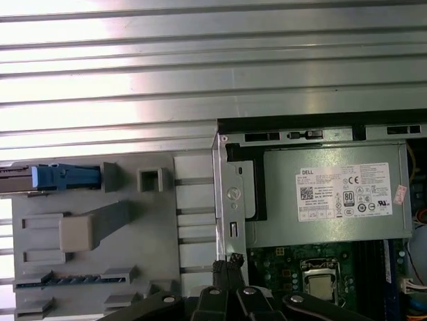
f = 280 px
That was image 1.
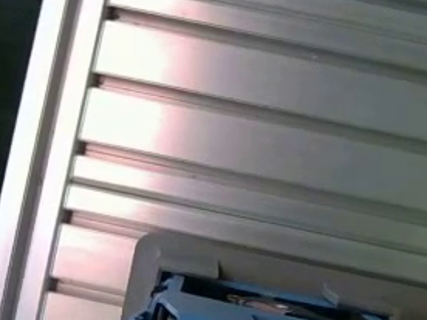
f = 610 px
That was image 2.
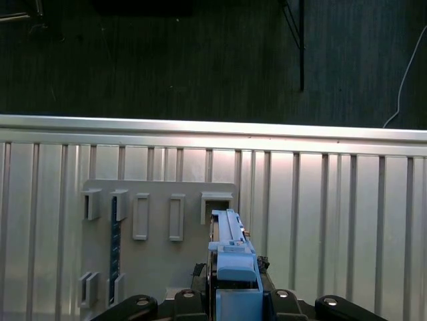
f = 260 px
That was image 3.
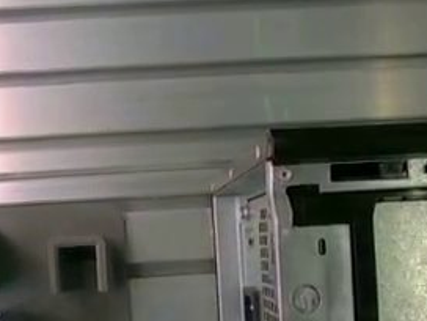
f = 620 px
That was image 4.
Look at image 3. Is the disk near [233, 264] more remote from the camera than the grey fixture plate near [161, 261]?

Nope.

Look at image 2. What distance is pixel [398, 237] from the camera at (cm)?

The depth is 34.8 centimeters.

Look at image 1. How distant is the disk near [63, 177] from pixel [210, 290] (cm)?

Roughly 19.3 centimeters.

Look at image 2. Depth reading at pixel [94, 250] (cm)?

Estimated at 34.7 centimeters.

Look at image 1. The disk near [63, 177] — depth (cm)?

Somewhere near 24.5 centimeters.

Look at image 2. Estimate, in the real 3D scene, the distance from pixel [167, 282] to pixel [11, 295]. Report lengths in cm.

Just about 12.2 centimeters.

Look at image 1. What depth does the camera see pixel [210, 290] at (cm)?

Approximately 11.1 centimeters.

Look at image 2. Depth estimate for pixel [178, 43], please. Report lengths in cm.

Close to 35.4 centimeters.

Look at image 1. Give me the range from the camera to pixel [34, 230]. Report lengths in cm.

Maybe 35.4 centimeters.

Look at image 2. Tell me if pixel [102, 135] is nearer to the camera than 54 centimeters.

Yep.

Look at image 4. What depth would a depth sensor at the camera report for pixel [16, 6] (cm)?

37.9 centimeters, roughly.

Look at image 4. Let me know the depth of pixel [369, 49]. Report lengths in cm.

Close to 40.3 centimeters.

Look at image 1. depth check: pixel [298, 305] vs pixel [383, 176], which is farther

Pixel [383, 176], by depth.

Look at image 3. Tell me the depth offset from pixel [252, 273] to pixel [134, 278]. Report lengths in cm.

It's 23.1 centimeters deeper.

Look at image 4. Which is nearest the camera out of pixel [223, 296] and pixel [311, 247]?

Pixel [311, 247] is nearer the lens.

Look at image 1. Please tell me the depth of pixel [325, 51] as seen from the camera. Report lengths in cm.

About 38.8 centimeters from the camera.

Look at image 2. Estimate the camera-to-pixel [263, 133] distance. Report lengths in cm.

Maybe 35.1 centimeters.

